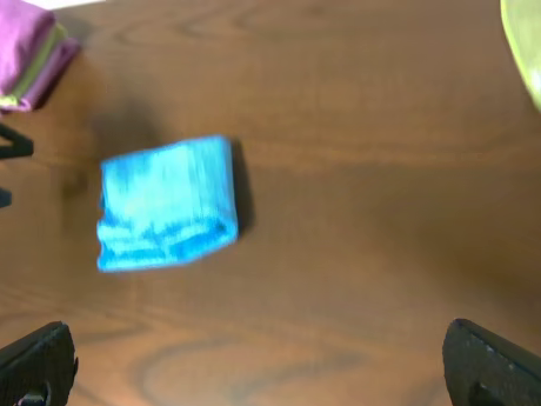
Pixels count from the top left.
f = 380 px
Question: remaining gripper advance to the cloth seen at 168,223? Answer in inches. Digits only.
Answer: 10.1

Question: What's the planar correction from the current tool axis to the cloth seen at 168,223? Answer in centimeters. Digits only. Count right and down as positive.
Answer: -8.2, 9.2

